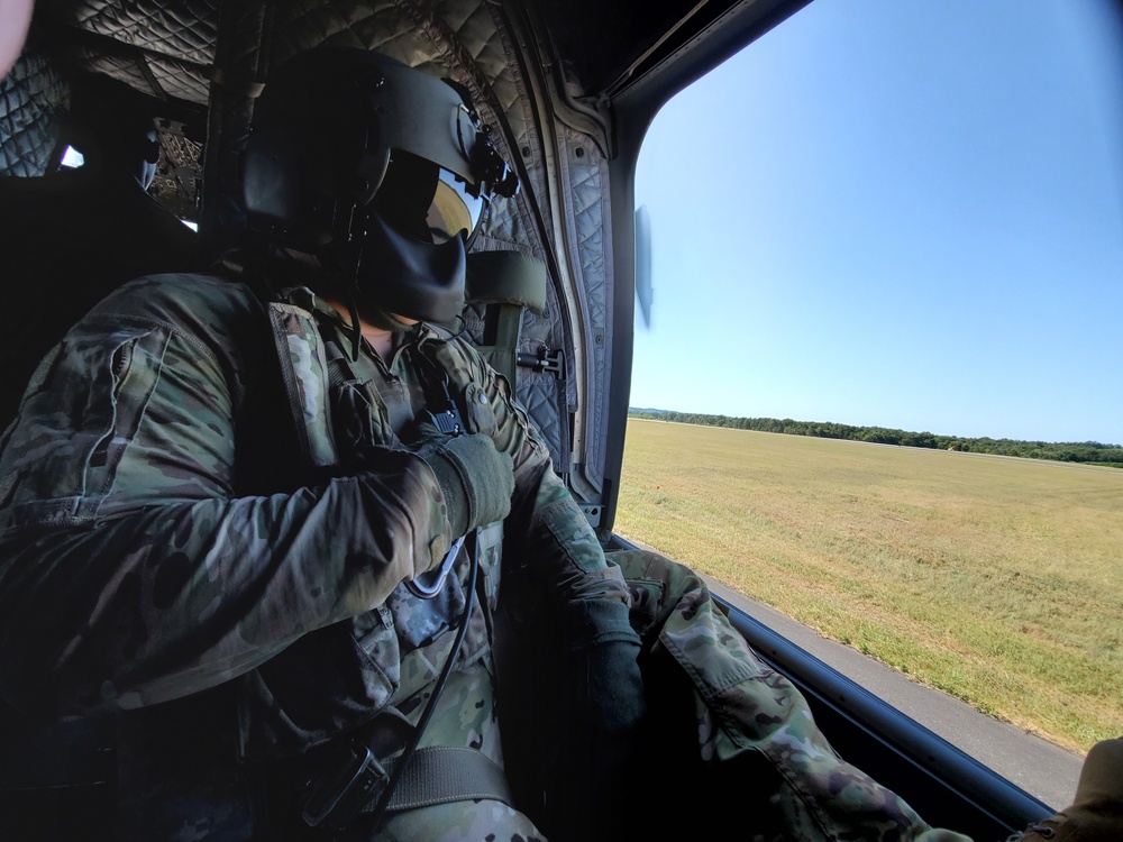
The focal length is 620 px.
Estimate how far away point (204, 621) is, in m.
0.492
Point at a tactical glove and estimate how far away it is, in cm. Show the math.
Pixel: (471, 478)
Opposite edges: (443, 435), (495, 520)
Size in pixels = √((495 − 443)² + (520 − 435)²) = 100 px
Physical size ≈ 10.4 cm
Depth = focal length × physical size / size in pixels = 620 × 10.4 / 100 = 64.5 cm
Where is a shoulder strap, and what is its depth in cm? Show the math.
Pixel: (304, 381)
Opposite edges: (288, 304), (323, 466)
Size in pixels = √((323 − 288)² + (466 − 304)²) = 166 px
Physical size ≈ 17.3 cm
Depth = focal length × physical size / size in pixels = 620 × 17.3 / 166 = 64.6 cm
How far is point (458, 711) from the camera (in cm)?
72.0
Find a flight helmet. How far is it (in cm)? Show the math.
Pixel: (372, 177)
Opposite edges: (282, 65), (462, 305)
Size in pixels = √((462 − 282)² + (305 − 65)²) = 300 px
Physical size ≈ 36.7 cm
Depth = focal length × physical size / size in pixels = 620 × 36.7 / 300 = 75.8 cm
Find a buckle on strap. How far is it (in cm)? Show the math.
Pixel: (345, 790)
Opposite edges: (308, 825), (377, 759)
Size in pixels = √((377 − 308)² + (825 − 759)²) = 95 px
Physical size ≈ 9.5 cm
Depth = focal length × physical size / size in pixels = 620 × 9.5 / 95 = 62.0 cm
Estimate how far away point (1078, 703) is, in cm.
70.6
